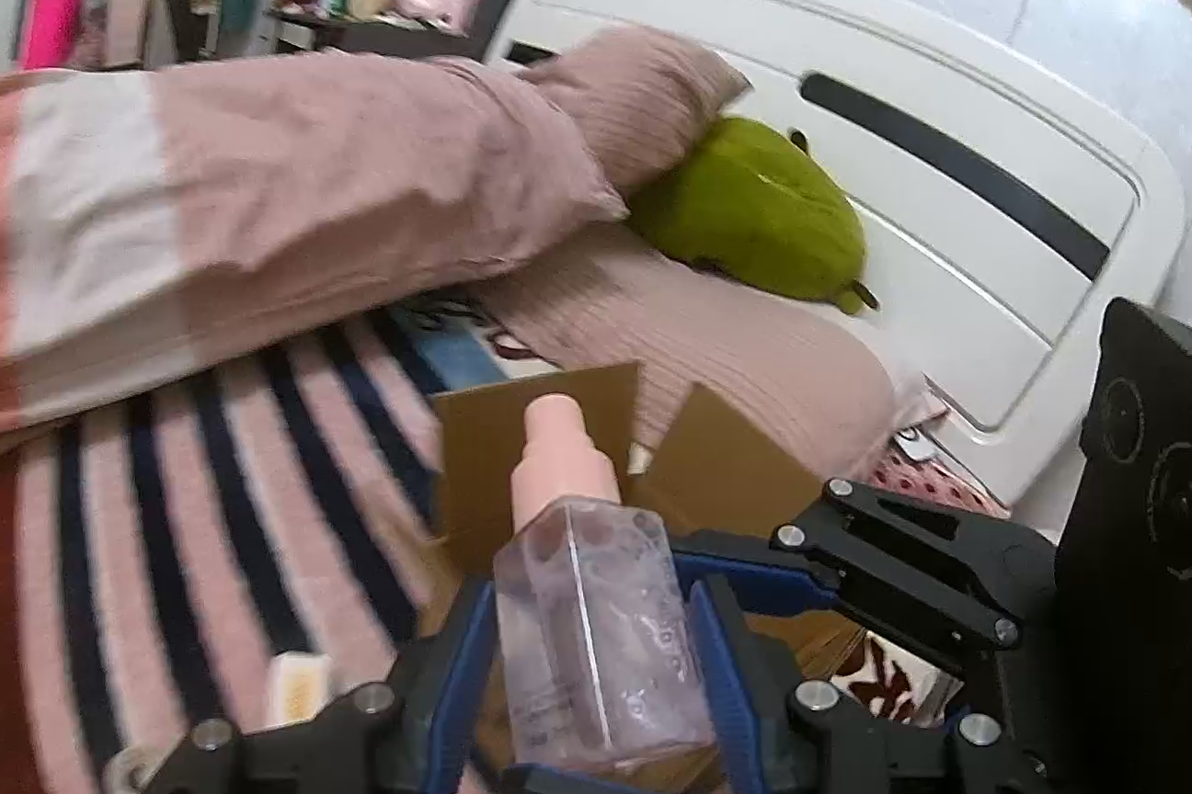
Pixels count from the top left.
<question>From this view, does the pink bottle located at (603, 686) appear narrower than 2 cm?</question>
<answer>no</answer>
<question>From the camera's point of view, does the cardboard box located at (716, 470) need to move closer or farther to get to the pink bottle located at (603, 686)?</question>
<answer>closer</answer>
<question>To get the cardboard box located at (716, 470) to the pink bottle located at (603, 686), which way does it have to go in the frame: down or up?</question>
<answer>down</answer>
